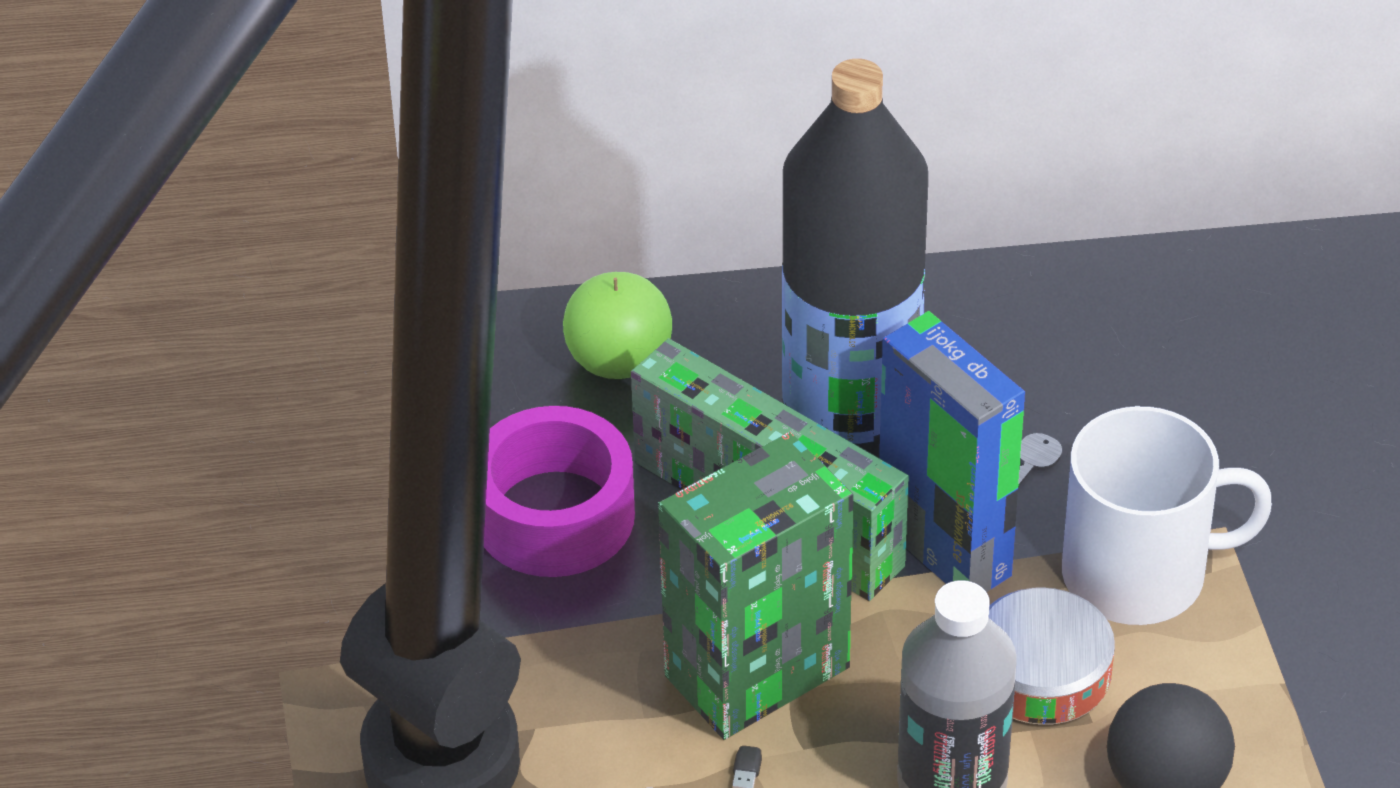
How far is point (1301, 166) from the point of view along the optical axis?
2.706 meters

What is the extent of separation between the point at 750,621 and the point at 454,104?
443mm

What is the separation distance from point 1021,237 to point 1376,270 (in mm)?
371

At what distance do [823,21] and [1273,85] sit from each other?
348 millimetres

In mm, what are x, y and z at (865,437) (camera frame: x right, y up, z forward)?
(104, -27, 2269)

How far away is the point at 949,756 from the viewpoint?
2.072 m

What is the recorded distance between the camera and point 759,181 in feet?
8.717

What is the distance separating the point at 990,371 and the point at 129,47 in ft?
2.312

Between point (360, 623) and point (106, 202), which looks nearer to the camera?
point (106, 202)

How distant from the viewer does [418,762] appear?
6.918ft

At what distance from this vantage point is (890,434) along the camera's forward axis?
220.6 centimetres

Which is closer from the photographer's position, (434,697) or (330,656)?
(434,697)

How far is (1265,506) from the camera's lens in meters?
2.201

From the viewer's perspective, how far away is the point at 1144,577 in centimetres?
218.5

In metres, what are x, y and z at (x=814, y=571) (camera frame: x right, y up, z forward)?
(0.067, -0.104, 2.107)

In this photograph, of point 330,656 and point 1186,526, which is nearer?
point 1186,526

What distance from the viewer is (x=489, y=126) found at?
5.926 ft
